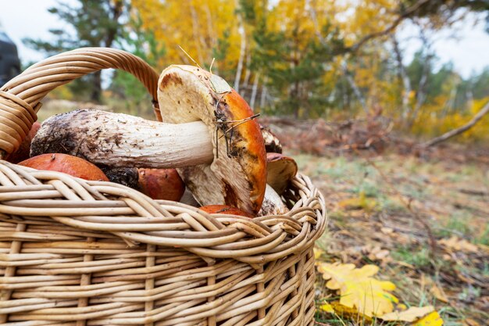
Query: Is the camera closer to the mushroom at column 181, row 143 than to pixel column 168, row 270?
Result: no
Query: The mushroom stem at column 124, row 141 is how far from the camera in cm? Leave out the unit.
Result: 30.6
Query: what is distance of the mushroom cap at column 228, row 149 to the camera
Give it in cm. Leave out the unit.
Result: 26.2
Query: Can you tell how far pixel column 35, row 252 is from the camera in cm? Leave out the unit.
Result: 20.0
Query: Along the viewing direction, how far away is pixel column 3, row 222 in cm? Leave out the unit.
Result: 20.2
